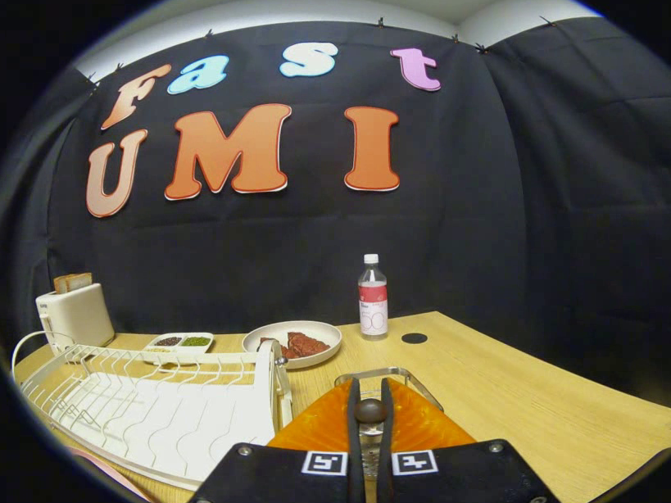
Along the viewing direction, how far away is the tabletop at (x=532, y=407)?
193 millimeters.
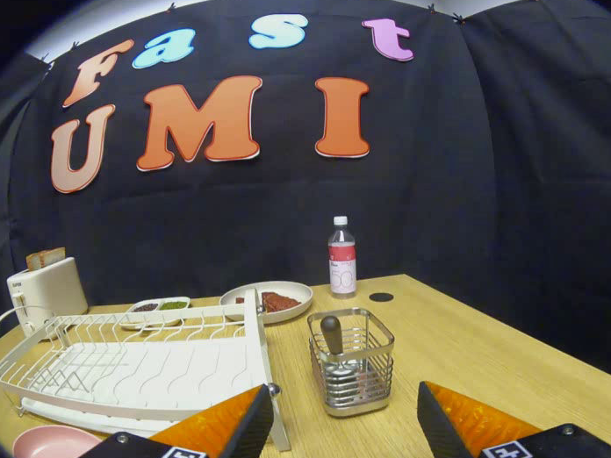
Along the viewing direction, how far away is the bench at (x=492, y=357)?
280 millimeters.
